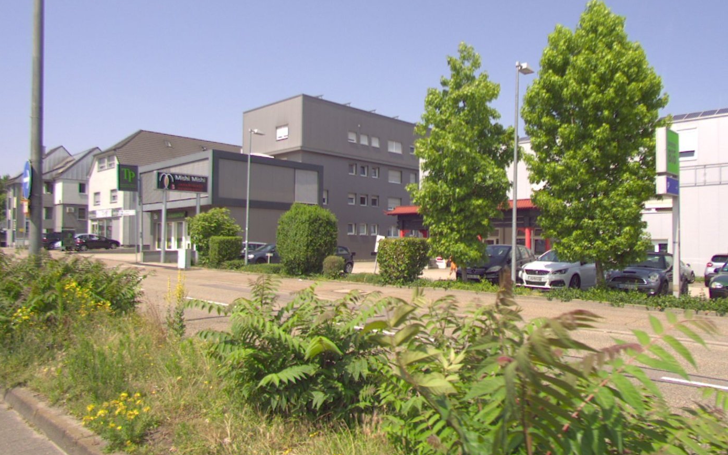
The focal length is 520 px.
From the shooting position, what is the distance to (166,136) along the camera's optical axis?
61127 millimetres

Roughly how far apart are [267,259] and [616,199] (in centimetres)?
1717

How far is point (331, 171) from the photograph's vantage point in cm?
4775

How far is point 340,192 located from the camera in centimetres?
4850

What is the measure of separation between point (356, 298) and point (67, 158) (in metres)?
74.7

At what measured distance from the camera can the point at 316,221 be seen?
21.8 meters

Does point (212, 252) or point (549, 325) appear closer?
point (549, 325)

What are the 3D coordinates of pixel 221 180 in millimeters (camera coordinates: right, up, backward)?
(-9899, 3214, -37859)

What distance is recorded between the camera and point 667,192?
37.1ft

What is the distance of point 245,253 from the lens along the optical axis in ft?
85.6

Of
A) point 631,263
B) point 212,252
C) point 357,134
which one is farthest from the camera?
point 357,134

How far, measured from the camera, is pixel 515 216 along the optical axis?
15415mm

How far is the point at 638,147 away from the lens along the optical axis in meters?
12.8

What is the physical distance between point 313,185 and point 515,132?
29006mm

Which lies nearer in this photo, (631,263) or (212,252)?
(631,263)

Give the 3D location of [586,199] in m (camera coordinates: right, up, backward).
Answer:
(5.73, 0.70, -13.04)

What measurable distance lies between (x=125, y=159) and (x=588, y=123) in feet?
165

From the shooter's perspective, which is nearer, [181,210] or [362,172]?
[181,210]

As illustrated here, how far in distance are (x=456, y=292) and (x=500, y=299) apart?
5.47ft

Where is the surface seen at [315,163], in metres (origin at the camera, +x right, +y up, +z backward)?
(-4.21, 5.47, -46.58)

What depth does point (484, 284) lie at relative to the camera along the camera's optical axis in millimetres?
15848

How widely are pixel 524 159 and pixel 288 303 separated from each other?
7529 mm

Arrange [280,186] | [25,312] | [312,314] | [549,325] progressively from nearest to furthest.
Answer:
[25,312] < [549,325] < [312,314] < [280,186]
